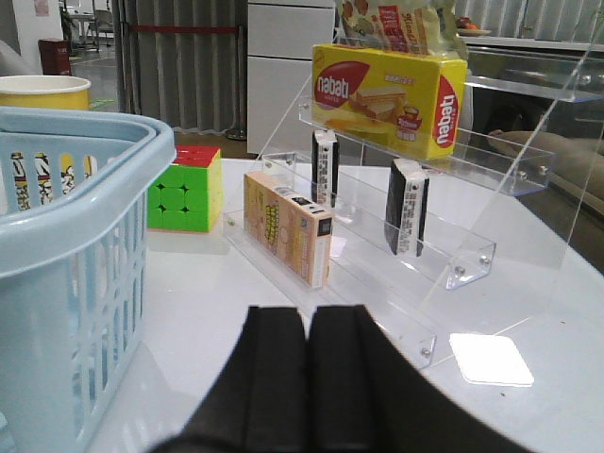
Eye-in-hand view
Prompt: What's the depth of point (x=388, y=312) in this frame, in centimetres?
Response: Approx. 46.6 cm

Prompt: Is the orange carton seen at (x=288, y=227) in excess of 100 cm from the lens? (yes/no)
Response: No

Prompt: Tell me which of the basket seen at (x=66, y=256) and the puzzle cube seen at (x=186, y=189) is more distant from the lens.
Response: The puzzle cube

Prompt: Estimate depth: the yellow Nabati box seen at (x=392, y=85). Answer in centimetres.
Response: Approx. 45.9 cm

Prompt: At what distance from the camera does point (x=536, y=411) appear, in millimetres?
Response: Approx. 357 mm

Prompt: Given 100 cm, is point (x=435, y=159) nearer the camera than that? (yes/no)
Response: Yes

